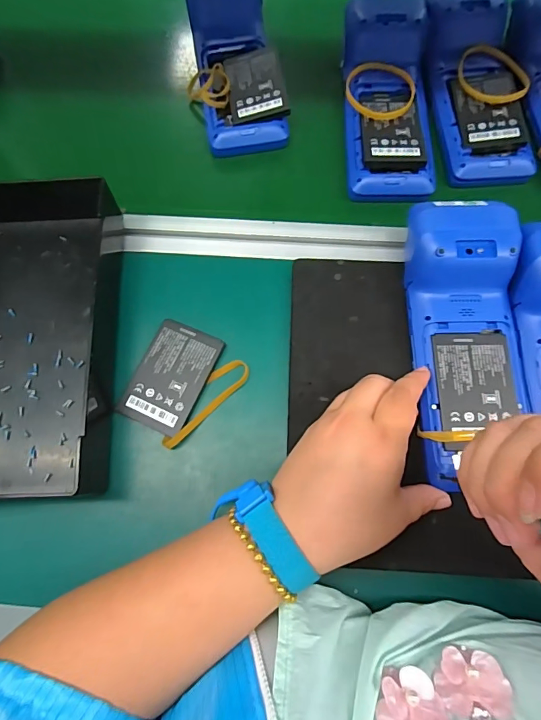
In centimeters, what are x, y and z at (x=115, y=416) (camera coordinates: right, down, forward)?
(-12.8, 4.7, 33.7)

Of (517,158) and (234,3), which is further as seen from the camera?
(234,3)

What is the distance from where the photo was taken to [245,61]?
0.430 metres

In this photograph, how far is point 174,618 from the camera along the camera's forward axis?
0.779 ft

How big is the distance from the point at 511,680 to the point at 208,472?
0.220 metres

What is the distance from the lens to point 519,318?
0.335 meters

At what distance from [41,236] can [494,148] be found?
0.441m

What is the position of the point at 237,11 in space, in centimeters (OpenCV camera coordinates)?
(-3.6, -37.3, 44.1)

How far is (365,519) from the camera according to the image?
0.245 meters

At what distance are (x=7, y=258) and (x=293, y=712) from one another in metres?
0.410

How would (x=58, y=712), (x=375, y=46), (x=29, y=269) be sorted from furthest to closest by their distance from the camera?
1. (x=375, y=46)
2. (x=29, y=269)
3. (x=58, y=712)

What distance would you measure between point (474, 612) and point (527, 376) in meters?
0.173

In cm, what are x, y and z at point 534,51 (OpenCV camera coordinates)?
(27.0, -31.6, 42.7)

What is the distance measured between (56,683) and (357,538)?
18.5 cm

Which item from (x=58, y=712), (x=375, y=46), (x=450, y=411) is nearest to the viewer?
(x=58, y=712)

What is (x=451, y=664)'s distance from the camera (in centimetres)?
22.2

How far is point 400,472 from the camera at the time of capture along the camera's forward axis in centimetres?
25.8

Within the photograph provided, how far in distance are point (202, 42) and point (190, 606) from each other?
1.728 ft

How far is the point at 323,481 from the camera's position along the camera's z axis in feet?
0.821

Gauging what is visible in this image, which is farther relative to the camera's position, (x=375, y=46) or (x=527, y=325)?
(x=375, y=46)

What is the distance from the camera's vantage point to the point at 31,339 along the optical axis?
1.159 feet

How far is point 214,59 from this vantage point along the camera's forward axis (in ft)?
1.421

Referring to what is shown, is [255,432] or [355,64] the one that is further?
[355,64]
